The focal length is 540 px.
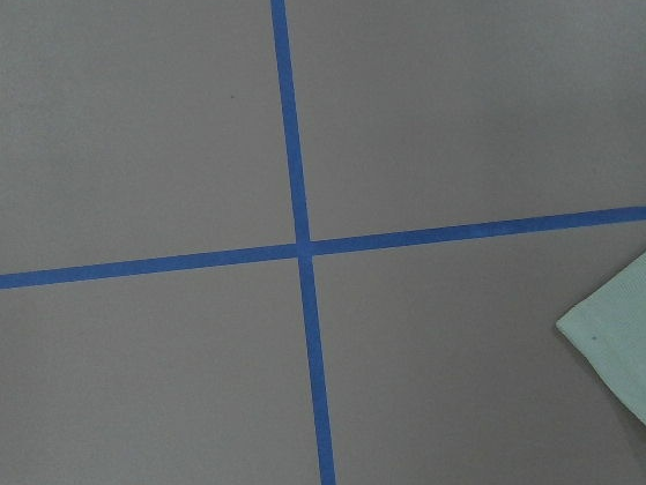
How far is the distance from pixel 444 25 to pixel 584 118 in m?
0.118

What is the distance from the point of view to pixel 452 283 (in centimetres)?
37.2

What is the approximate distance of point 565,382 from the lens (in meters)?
0.366

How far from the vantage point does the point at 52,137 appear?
1.263ft

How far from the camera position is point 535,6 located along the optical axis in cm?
38.6

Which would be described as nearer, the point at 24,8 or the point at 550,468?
the point at 550,468

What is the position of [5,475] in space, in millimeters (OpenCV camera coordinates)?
(-221, 162, 366)

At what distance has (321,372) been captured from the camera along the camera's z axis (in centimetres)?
36.9

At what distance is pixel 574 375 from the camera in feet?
1.203

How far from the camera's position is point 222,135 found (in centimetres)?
38.3

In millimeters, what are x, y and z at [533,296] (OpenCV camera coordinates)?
(144, 37, 371)

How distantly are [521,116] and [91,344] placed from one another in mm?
341

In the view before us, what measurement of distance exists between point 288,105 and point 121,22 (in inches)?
5.39

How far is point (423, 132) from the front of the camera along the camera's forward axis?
38.1 centimetres

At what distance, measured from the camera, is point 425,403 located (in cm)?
36.7

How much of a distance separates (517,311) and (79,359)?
0.306 metres

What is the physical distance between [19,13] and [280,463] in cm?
37.5

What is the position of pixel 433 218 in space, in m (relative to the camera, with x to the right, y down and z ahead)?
(0.077, -0.016, 0.376)

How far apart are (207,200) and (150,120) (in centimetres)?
7.1
